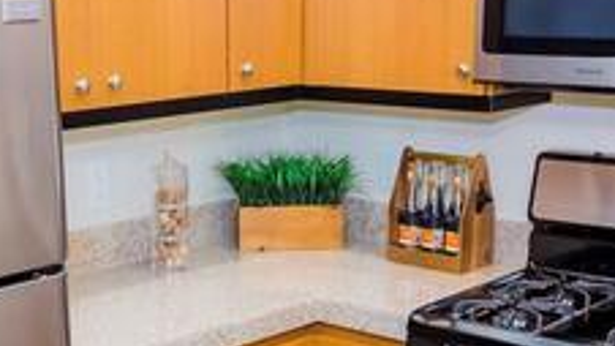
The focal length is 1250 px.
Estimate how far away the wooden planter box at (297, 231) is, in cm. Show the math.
Edge pixels: (236, 229), (345, 227)
Real span ≈ 27.6 cm
Apparent span = √((345 − 236)² + (229 − 227)²) = 109 px
Distance from the camera = focal length × real span ÷ apparent span = 1250 × 27.6 ÷ 109 = 316.5 cm
